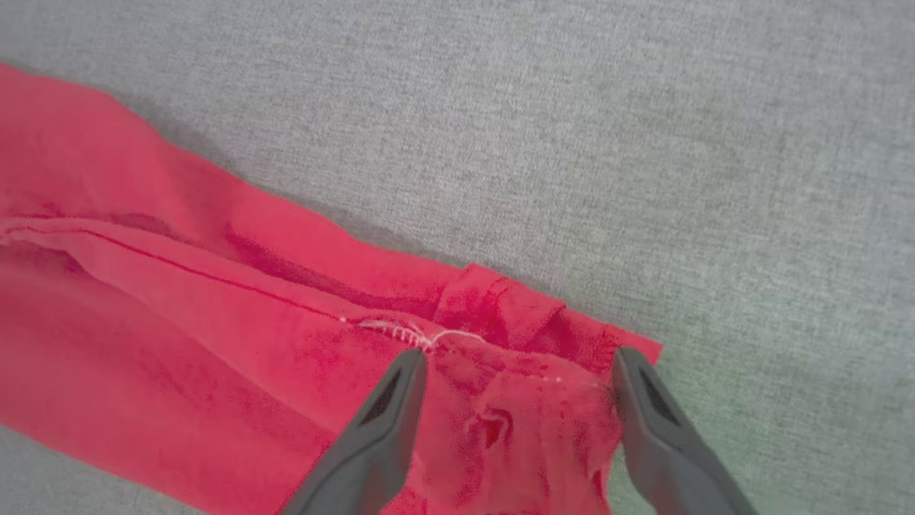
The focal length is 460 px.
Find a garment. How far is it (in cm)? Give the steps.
Location: (159, 321)
Edge pixels: (168, 494), (297, 206)
Size in pixels = sqrt((297 - 168)^2 + (494 - 206)^2) = 316 px
True size ≈ 11.1 cm
Distance from the camera = focal length * true size / size in pixels = 460 * 11.1 / 316 = 16.2 cm
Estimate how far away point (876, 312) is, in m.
0.133
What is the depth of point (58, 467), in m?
0.188
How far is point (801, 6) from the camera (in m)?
0.150
